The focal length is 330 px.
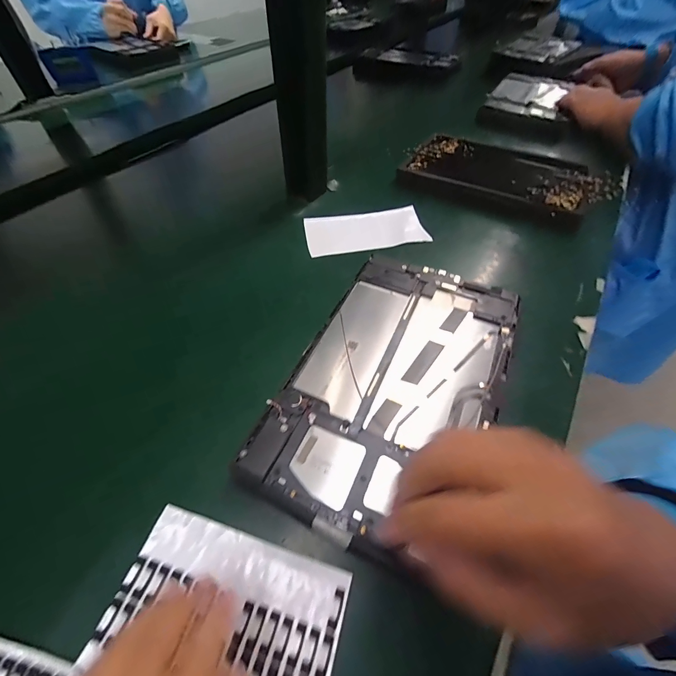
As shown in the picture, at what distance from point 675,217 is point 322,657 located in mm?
796

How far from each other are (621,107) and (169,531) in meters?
0.788

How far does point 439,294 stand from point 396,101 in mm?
848

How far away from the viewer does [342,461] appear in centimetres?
22.0

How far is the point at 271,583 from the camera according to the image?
0.198 metres

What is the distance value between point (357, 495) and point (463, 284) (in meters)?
0.217

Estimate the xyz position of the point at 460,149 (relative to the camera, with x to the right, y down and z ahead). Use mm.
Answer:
(191, -294, 522)

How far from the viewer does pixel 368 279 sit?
32.2 cm

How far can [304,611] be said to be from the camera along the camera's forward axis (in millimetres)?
191

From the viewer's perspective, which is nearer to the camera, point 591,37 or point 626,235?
point 626,235

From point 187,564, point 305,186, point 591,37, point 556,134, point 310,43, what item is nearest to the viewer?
point 187,564

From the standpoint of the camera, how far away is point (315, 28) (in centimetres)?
32.5

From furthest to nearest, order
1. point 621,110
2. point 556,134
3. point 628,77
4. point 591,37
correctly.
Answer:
point 591,37
point 628,77
point 556,134
point 621,110

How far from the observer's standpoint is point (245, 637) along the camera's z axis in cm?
18.4

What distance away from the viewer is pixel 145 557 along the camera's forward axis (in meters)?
0.205

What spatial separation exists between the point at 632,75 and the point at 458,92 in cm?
92.6

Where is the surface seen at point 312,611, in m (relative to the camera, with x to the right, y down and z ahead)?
(-0.014, 0.156, 0.191)

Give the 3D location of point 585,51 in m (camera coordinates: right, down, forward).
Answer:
(0.799, -0.925, 1.081)

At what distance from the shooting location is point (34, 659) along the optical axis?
0.579 ft

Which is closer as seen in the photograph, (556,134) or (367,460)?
(367,460)

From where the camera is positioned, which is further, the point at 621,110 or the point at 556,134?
the point at 556,134

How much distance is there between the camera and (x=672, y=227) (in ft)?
1.918

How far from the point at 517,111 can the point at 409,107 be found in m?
0.379
